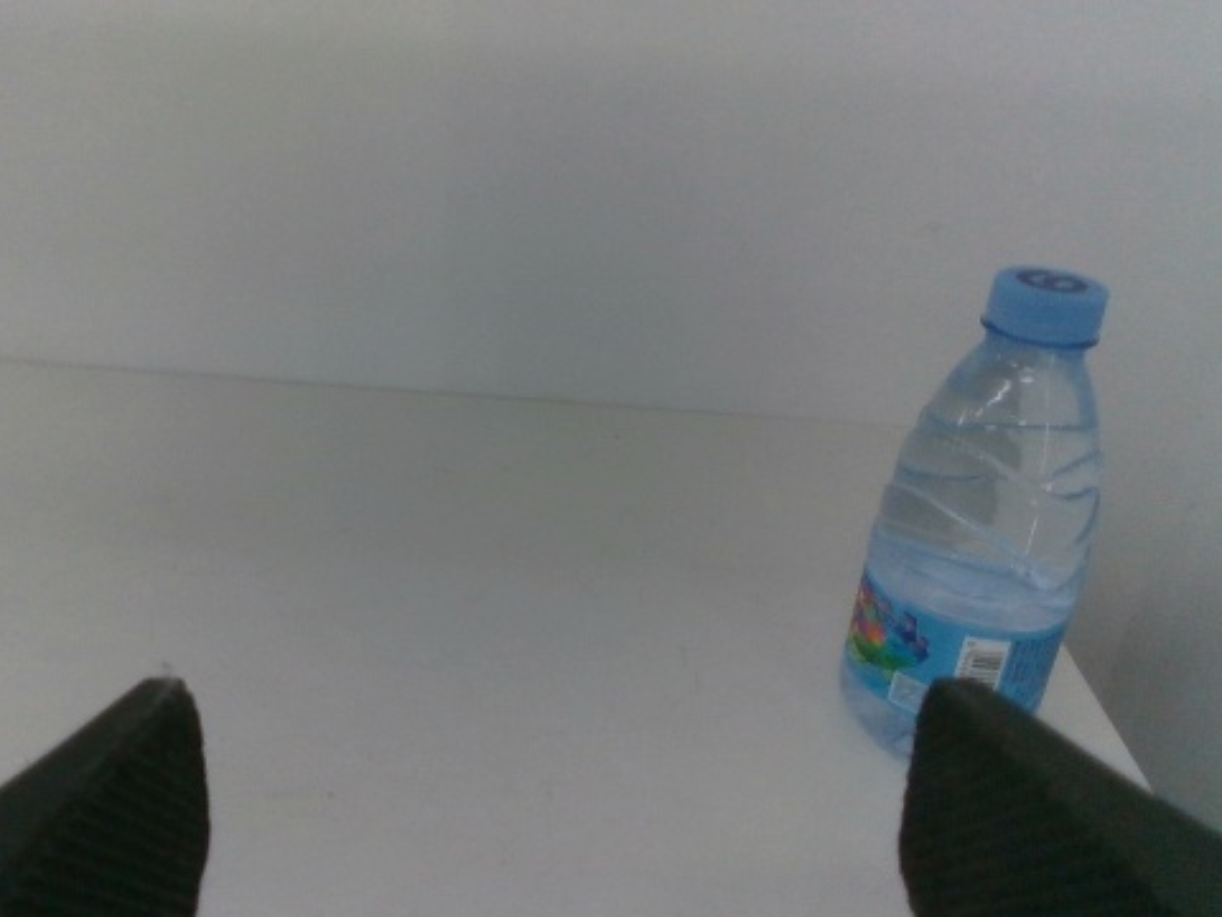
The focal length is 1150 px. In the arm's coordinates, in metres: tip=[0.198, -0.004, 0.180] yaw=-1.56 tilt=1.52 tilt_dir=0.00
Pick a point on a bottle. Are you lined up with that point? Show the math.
Bottle: pixel (986, 520)
Where the gripper would land, going straight down: below the image
Error right in the image ~ 0.148 m
Error up in the image ~ 0.223 m
Image right, in the arm's axes = (cos(yaw), sin(yaw)) = (cos(-1.56), sin(-1.56)) = (0.011, -1.000)
Image up, in the arm's axes = (-sin(yaw), cos(yaw)) = (1.000, 0.011)
Move = error right * image right + error up * image up = 0.148 * (0.011, -1.000) + 0.223 * (1.000, 0.011) = (0.225, -0.146) m
New position = tip + move = (0.198, -0.004) + (0.225, -0.146) = (0.423, -0.150) m
Distance to move = sqrt(0.225**2 + (-0.146)**2) = 0.268 m
Lined up (within 0.02 m)? 0.268 >= 0.02, so no
